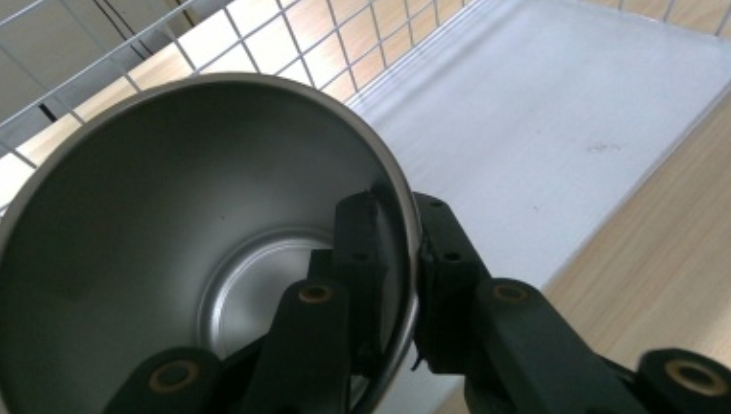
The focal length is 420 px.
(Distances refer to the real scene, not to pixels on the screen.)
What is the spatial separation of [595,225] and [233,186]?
0.491 ft

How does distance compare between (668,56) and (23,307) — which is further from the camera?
(668,56)

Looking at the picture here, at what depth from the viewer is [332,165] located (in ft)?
0.46

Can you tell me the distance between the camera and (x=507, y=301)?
7.1 cm

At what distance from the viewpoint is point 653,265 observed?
179 mm

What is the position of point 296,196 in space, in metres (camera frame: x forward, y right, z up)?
(0.164, -0.027, 0.004)

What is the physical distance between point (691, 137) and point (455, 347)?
0.654 feet

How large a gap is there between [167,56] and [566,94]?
12.91 inches

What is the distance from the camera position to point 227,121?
0.13 metres

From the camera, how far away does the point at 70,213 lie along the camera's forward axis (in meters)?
0.11

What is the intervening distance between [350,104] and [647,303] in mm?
178

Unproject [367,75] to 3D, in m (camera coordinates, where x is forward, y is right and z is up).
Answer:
(0.268, 0.001, 0.085)

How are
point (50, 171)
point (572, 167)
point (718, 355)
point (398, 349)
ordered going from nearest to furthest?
point (398, 349) → point (50, 171) → point (718, 355) → point (572, 167)

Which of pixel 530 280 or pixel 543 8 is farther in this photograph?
pixel 543 8

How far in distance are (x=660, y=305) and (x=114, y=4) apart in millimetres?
1583

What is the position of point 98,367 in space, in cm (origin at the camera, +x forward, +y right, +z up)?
(11.3, -7.5, -4.5)

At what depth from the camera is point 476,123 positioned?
8.75 inches

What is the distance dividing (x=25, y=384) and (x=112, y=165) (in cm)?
6.1

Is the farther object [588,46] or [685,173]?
[588,46]

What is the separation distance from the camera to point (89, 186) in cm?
11.6

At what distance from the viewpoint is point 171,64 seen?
35.7 centimetres

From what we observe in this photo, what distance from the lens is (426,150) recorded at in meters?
0.22

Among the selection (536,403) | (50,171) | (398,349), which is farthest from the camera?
(50,171)
